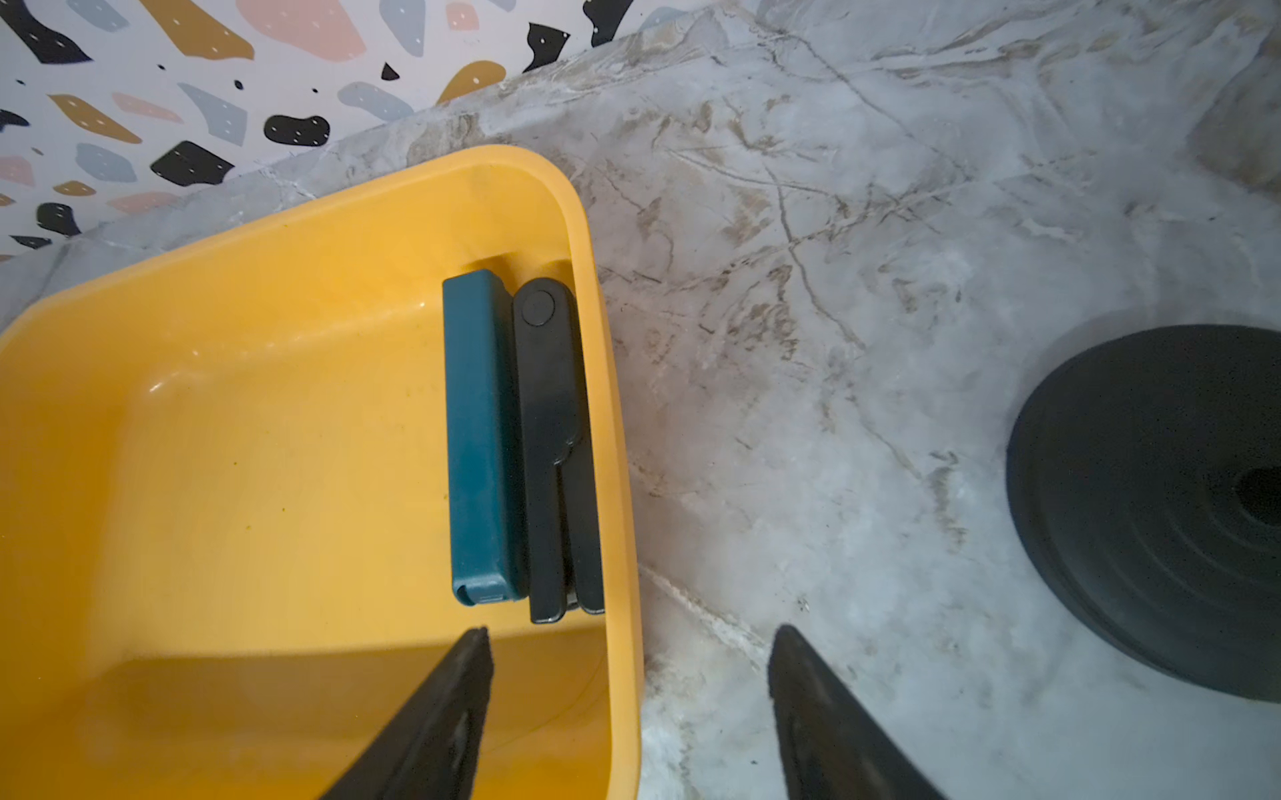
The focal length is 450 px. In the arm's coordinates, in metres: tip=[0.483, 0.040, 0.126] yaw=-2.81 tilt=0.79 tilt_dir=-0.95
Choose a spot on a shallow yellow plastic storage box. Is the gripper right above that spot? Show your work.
Shallow yellow plastic storage box: at (233, 612)
Where the gripper would land: (701, 594)
Offset right in the image ≈ -0.261 m
Offset up in the image ≈ -0.018 m
Image right, in the arm's axes = (cos(yaw), sin(yaw)) = (cos(-2.81), sin(-2.81)) = (-0.946, -0.326)
Image up, in the arm's axes = (-sin(yaw), cos(yaw)) = (0.326, -0.946)
Move = offset right × image right + offset up × image up = -0.261 × (-0.946, -0.326) + (-0.018) × (0.326, -0.946) = (0.241, 0.102) m
New position = tip + move = (0.483, 0.040) + (0.241, 0.102) = (0.724, 0.142) m
Length of the move = √(0.241² + 0.102²) = 0.262 m
Lined up (within 0.02 m)? 0.262 ≥ 0.02, so no
